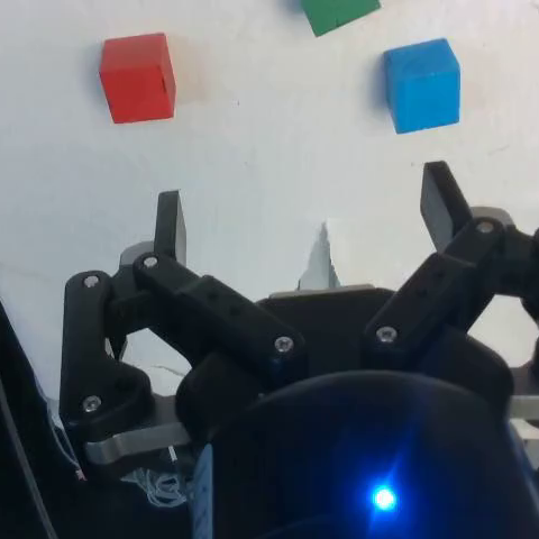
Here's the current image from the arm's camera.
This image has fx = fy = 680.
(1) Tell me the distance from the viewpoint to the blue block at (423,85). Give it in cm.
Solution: The depth is 53 cm.
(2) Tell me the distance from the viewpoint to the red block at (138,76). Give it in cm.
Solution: The depth is 53 cm.
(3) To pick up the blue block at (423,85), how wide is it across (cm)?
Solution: Close to 6 cm.
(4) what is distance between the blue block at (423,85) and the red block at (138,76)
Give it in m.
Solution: About 0.22 m.
